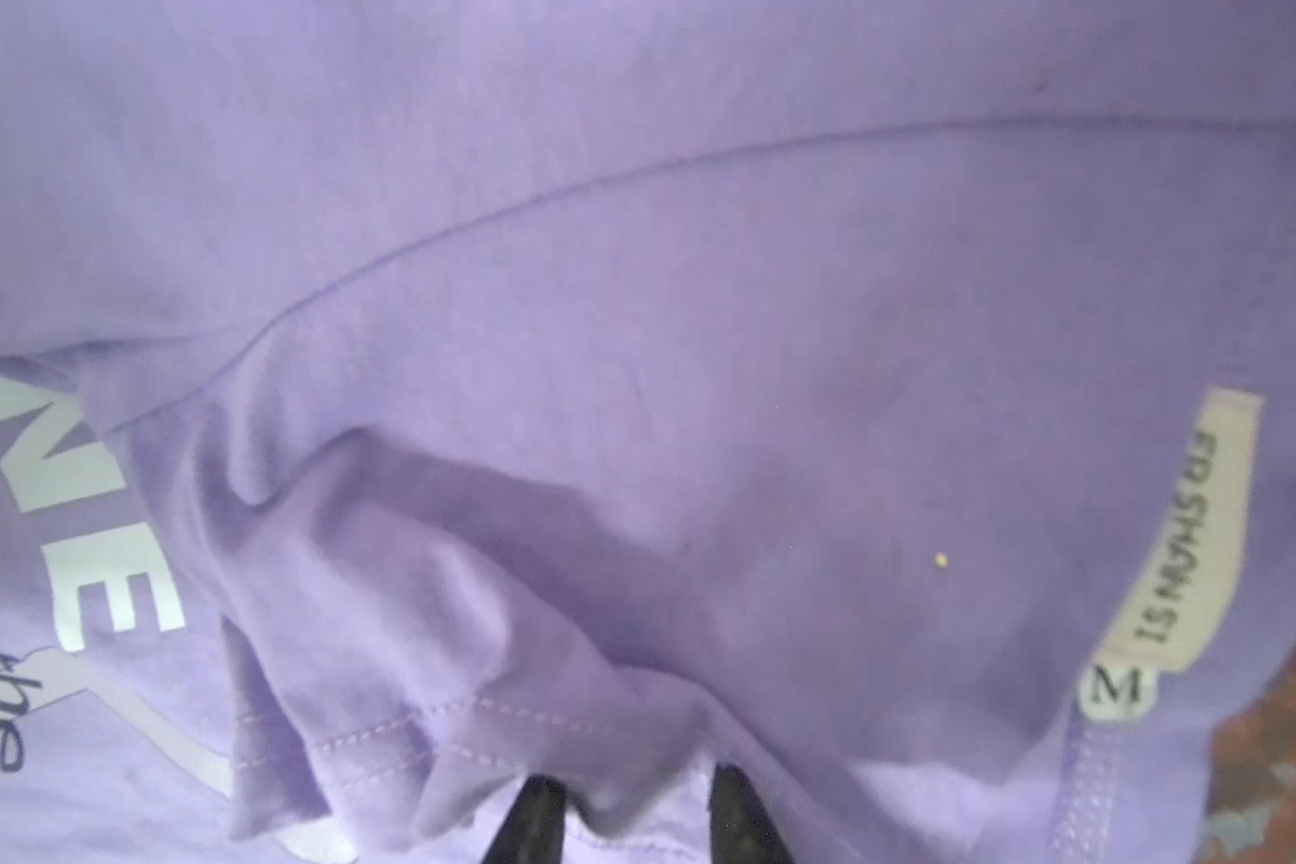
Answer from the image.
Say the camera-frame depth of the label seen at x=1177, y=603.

0.080 metres.

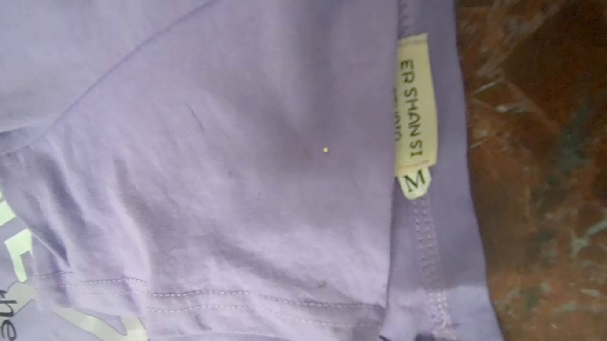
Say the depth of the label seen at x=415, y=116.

0.101 metres.

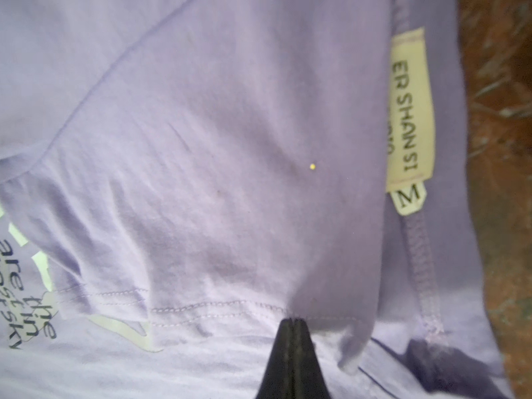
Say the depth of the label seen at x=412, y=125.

0.070 metres.

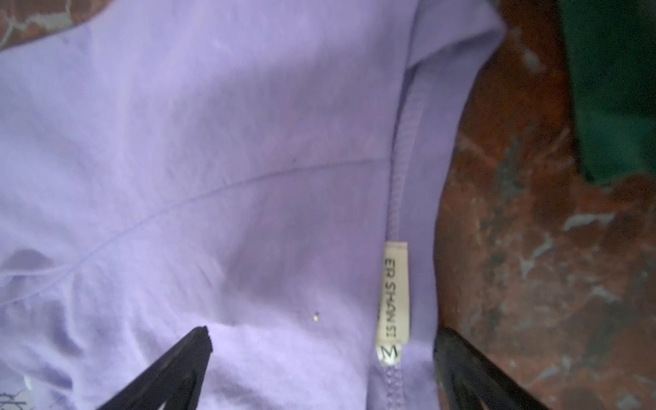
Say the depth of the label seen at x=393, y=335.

0.095 metres.

